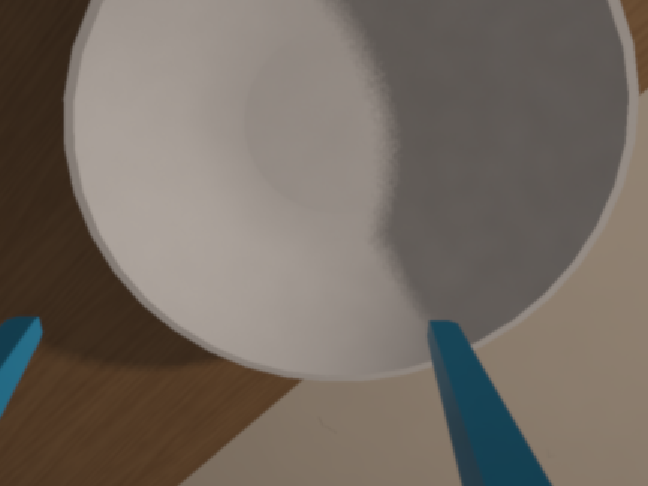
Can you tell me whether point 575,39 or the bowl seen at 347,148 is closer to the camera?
Point 575,39.
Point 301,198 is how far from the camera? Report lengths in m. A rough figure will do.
0.25 m.
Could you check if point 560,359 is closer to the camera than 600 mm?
Yes.
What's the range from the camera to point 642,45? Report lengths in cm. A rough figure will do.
24 cm.
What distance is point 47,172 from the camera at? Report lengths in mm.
249 mm.
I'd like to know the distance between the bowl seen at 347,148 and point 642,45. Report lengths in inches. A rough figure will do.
4 in.
